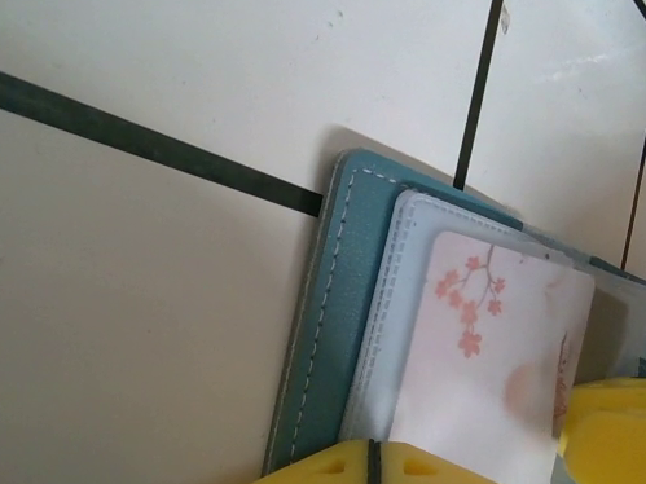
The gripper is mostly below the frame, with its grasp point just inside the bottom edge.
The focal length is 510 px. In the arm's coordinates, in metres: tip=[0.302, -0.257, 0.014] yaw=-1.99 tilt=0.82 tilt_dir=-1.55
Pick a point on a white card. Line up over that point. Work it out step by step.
White card: pixel (492, 343)
Spot straight below the gripper: (347, 453)
Gap right in the image ≈ 0.030 m
Gap up in the image ≈ 0.019 m
Image right, in the arm's axes = (cos(yaw), sin(yaw)) = (cos(-1.99), sin(-1.99)) = (-0.407, -0.913)
Image up, in the arm's axes = (-sin(yaw), cos(yaw)) = (0.913, -0.407)
Move = gap right × image right + gap up × image up = 0.030 × (-0.407, -0.913) + 0.019 × (0.913, -0.407) = (0.005, -0.035) m
New position = tip + move = (0.302, -0.257) + (0.005, -0.035) = (0.307, -0.292) m
Length of the move = √(0.005² + (-0.035)²) = 0.035 m
Lined up to begin with (within 0.02 m)? 0.035 ≥ 0.02, so no
